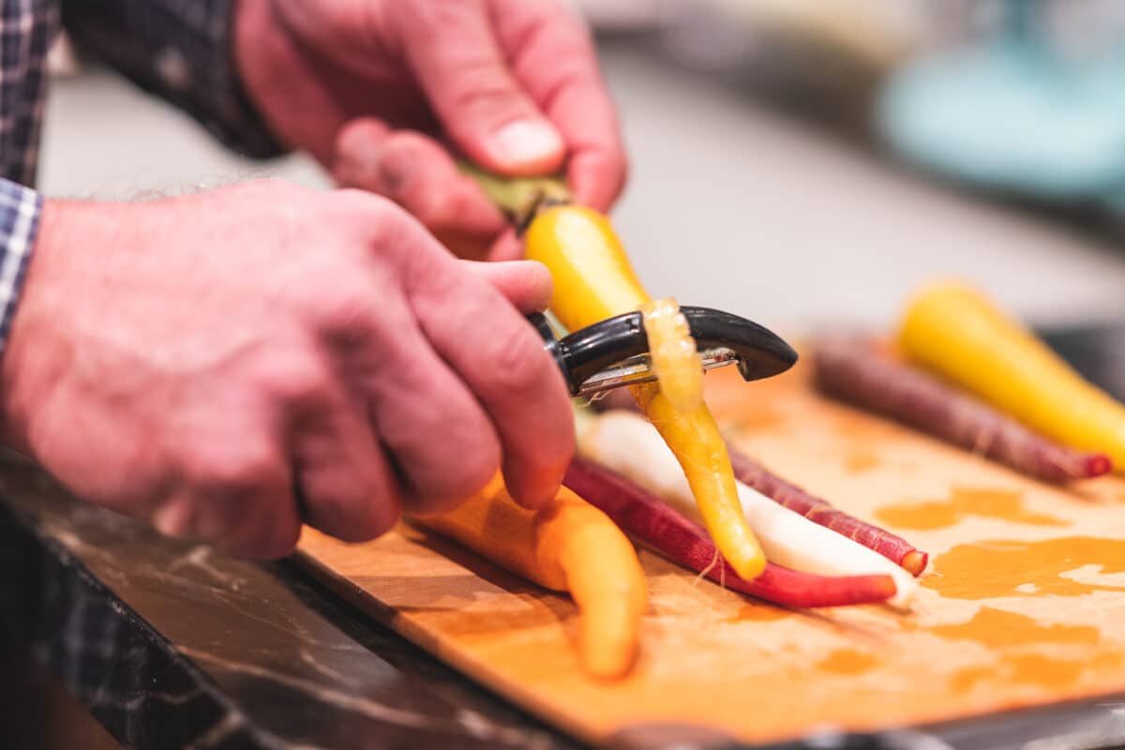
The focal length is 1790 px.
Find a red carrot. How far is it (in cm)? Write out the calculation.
Location: (809, 503)
Edges: (604, 398), (923, 564)
Size in pixels = √((923 − 604)² + (564 − 398)²) = 360 px
Physical size ≈ 12.6 cm
Distance from the camera = focal length × physical size ÷ size in pixels = 1790 × 12.6 ÷ 360 = 62.6 cm
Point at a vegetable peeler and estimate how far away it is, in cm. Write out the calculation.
Location: (631, 358)
Edges: (547, 351), (791, 347)
Size in pixels = √((791 − 547)² + (351 − 347)²) = 244 px
Physical size ≈ 7.7 cm
Distance from the camera = focal length × physical size ÷ size in pixels = 1790 × 7.7 ÷ 244 = 56.5 cm
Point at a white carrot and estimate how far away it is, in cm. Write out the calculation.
Location: (760, 512)
Edges: (581, 427), (912, 596)
Size in pixels = √((912 − 581)² + (596 − 427)²) = 372 px
Physical size ≈ 12.8 cm
Distance from the camera = focal length × physical size ÷ size in pixels = 1790 × 12.8 ÷ 372 = 61.6 cm
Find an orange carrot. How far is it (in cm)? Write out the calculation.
Location: (562, 564)
Edges: (476, 495), (637, 625)
Size in pixels = √((637 − 476)² + (625 − 495)²) = 207 px
Physical size ≈ 6.7 cm
Distance from the camera = focal length × physical size ÷ size in pixels = 1790 × 6.7 ÷ 207 = 57.9 cm
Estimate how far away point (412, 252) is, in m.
0.53
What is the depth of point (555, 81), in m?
0.79
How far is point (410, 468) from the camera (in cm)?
53.5
